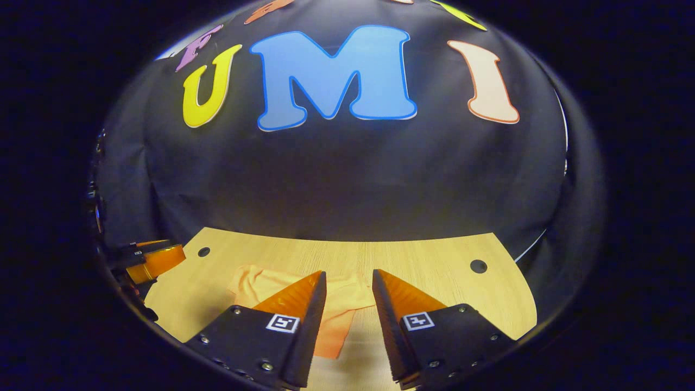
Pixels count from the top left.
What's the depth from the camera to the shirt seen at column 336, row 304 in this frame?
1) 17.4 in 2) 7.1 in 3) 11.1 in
3
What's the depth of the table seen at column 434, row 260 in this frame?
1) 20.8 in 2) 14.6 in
2
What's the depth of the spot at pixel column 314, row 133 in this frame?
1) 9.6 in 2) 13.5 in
2
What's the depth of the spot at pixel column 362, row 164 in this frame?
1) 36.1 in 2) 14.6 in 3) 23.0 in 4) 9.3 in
2
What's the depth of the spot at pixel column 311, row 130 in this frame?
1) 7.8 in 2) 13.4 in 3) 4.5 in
2
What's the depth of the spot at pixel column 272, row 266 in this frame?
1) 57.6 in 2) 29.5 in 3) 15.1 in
3
